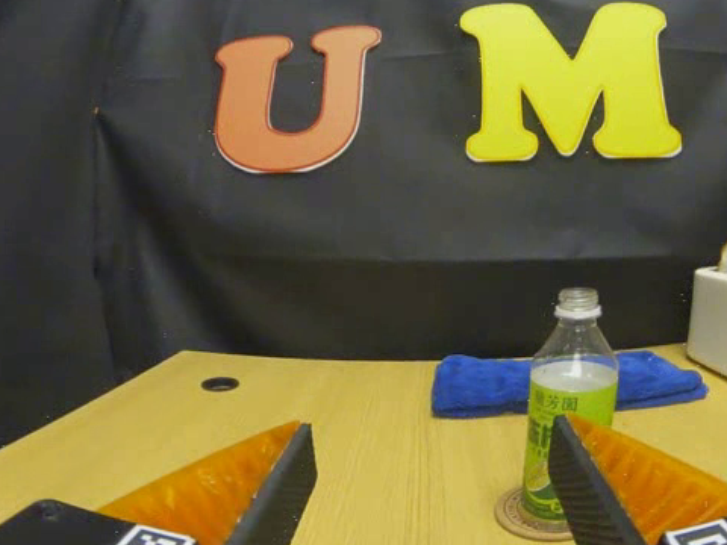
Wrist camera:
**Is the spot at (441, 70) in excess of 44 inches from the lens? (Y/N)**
N

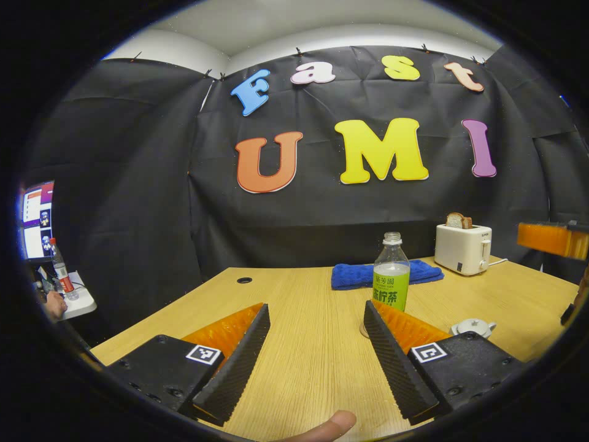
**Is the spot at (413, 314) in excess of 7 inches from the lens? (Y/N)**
Y

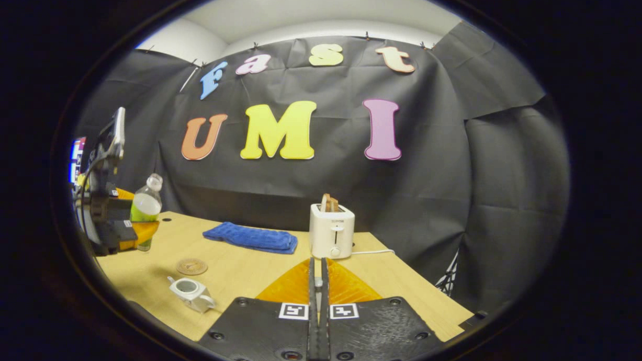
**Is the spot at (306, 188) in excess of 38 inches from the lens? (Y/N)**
N

